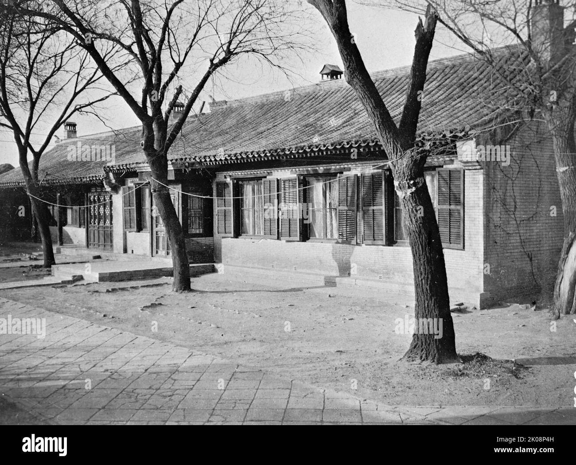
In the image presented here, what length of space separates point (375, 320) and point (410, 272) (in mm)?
2245

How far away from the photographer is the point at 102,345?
745 centimetres

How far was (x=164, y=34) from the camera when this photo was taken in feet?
37.3

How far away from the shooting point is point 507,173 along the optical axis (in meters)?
10.0

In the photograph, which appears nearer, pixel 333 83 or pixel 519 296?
pixel 519 296

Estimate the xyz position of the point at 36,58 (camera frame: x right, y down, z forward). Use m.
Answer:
(-7.61, -5.27, 16.22)

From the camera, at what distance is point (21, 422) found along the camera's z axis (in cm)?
488

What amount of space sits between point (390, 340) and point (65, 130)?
28741mm

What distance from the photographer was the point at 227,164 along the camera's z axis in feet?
47.8

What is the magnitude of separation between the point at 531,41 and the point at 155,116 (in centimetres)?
726

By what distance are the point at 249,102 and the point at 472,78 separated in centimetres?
897

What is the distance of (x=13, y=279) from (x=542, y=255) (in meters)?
13.1

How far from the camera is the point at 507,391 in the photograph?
5.31m

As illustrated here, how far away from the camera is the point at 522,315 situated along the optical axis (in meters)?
8.93

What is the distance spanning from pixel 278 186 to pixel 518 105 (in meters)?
6.59

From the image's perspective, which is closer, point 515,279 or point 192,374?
point 192,374

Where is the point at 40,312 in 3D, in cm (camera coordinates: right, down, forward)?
(-448, 145, 972)

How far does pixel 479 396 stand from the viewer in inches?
203

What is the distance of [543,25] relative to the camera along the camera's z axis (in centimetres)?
814

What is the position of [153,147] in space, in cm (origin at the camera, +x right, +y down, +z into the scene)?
(-288, -183, 1153)
